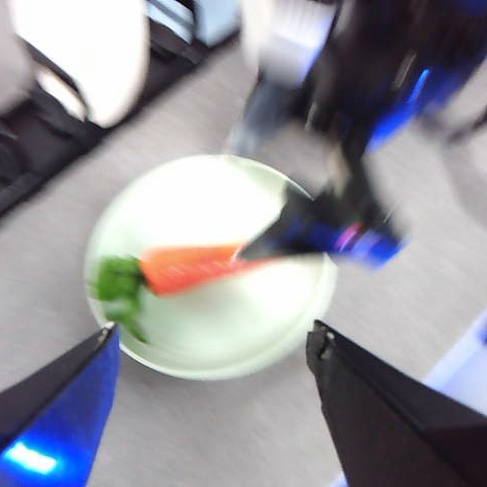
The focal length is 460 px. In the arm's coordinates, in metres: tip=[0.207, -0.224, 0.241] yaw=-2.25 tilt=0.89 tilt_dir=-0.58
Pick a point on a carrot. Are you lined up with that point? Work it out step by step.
Carrot: pixel (172, 269)
Where the gripper would land if lowered straight down: (258, 443)
Offset right in the image ≈ -0.059 m
Offset up in the image ≈ 0.124 m
Image right, in the arm's axes = (cos(yaw), sin(yaw)) = (cos(-2.25), sin(-2.25)) = (-0.628, -0.778)
Image up, in the arm's axes = (-sin(yaw), cos(yaw)) = (0.778, -0.628)
Move = offset right × image right + offset up × image up = -0.059 × (-0.628, -0.778) + 0.124 × (0.778, -0.628) = (0.134, -0.032) m
New position = tip + move = (0.207, -0.224) + (0.134, -0.032) = (0.341, -0.256) m
Length of the move = √(0.134² + (-0.032)²) = 0.138 m
Lined up (within 0.02 m)? 0.138 ≥ 0.02, so no
